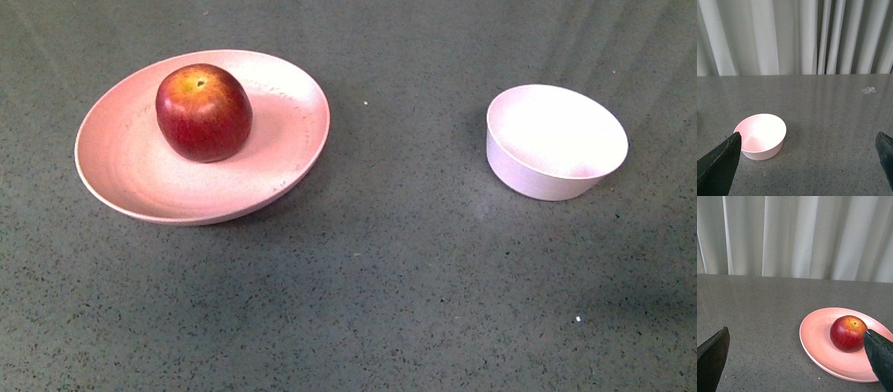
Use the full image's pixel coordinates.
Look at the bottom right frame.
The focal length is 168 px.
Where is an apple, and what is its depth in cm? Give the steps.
Pixel: (847, 332)
Edge pixels: (843, 351), (852, 315)
Span in pixels = √((852 - 843)² + (351 - 315)²) = 37 px
Physical span ≈ 7.9 cm
Distance from the camera = focal length · physical span / span in pixels = 168 · 7.9 / 37 = 35.9 cm
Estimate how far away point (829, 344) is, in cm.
40.1
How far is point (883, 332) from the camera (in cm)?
41.5
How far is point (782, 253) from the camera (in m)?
0.701
